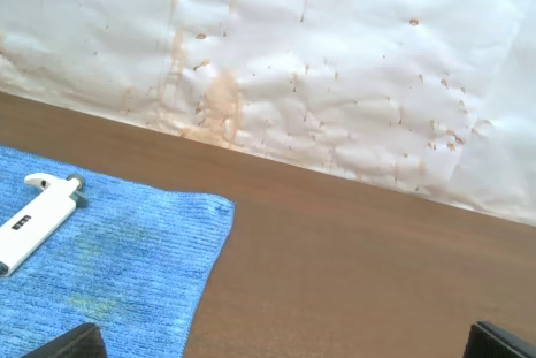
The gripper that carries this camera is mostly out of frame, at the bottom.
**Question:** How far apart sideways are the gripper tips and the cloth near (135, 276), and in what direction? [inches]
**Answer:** left by 5.4

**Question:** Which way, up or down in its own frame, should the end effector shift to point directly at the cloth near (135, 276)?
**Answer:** down

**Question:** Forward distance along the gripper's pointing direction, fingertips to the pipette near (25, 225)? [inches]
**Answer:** 7.8

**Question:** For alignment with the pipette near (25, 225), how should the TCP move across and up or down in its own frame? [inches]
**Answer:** left by 9.2 / down by 3.3

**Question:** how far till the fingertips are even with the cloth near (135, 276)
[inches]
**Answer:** 7.5

